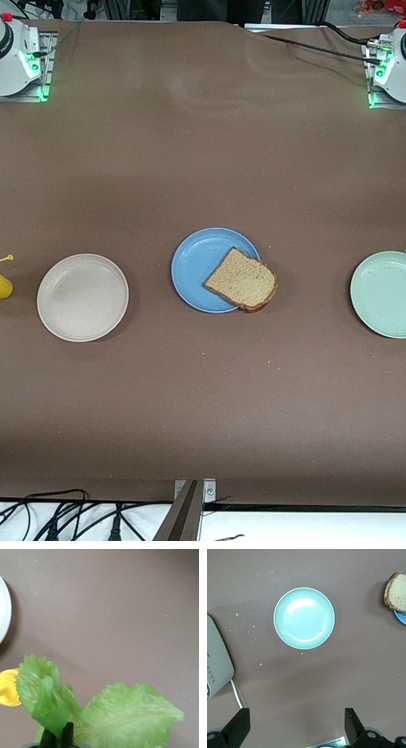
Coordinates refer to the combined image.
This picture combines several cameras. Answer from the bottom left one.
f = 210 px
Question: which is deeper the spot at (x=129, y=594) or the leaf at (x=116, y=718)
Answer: The spot at (x=129, y=594).

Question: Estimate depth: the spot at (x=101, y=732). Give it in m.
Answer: I'd estimate 0.16 m.

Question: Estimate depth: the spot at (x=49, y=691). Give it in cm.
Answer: Estimated at 14 cm.

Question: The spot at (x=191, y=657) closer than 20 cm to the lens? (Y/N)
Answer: N

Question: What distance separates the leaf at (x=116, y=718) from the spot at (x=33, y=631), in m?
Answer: About 0.28 m.

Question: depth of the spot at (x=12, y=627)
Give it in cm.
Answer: Estimated at 40 cm.

